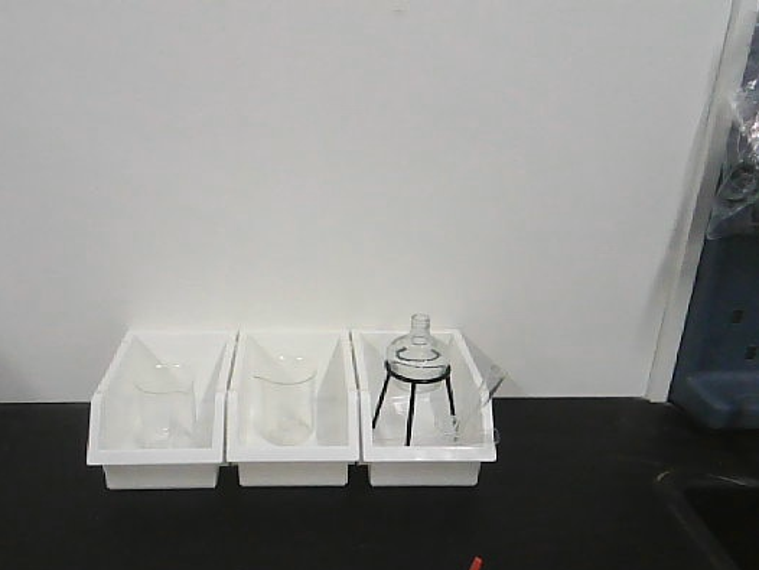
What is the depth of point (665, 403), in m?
1.030
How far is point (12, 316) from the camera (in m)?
0.996
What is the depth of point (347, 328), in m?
1.003
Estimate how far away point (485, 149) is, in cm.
91.1
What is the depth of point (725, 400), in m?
0.959
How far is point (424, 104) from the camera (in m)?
0.883
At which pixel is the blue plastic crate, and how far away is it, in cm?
(726, 374), 100.6 cm
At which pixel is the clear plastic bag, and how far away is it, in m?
(745, 204), 0.842 m
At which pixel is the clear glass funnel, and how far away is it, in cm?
(475, 381), 88.5 cm
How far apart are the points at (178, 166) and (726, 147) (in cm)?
68.5
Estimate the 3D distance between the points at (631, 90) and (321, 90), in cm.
38.6
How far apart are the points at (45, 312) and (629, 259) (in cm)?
81.5
